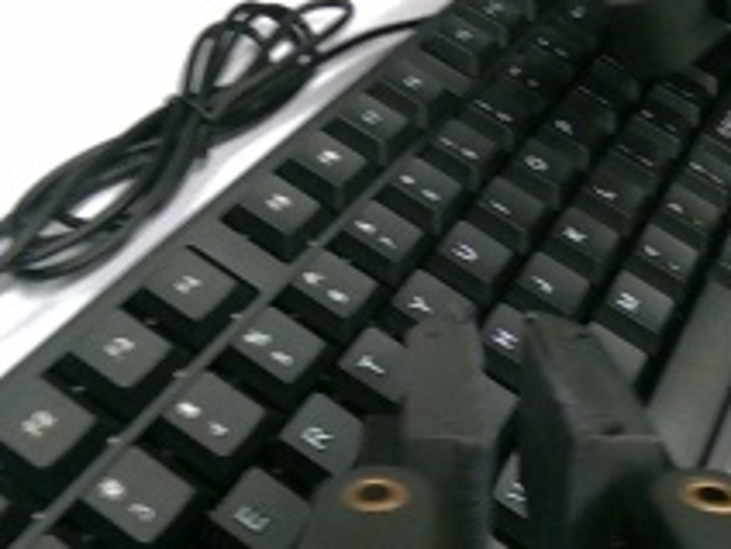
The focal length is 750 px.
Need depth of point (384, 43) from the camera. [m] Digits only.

0.246

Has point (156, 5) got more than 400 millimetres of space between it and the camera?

no

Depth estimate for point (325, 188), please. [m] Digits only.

0.178

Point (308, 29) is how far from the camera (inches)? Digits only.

9.4

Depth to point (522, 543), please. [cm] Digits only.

12.5

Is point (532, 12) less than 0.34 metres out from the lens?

yes

